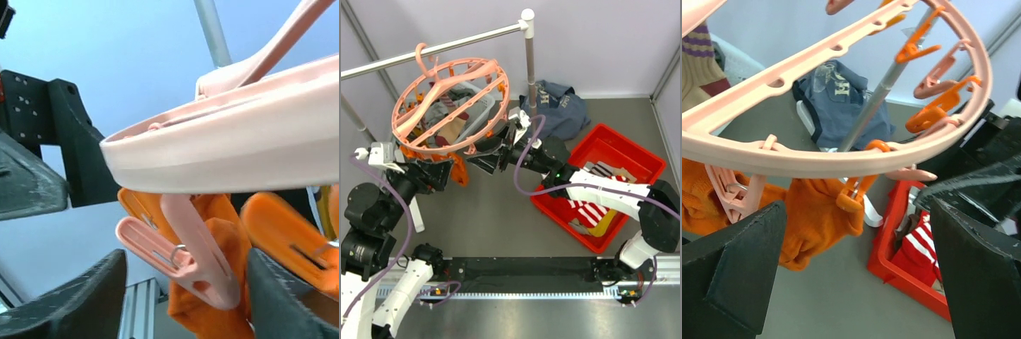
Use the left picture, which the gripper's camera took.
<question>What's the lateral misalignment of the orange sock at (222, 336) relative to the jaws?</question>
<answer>0.017 meters right</answer>
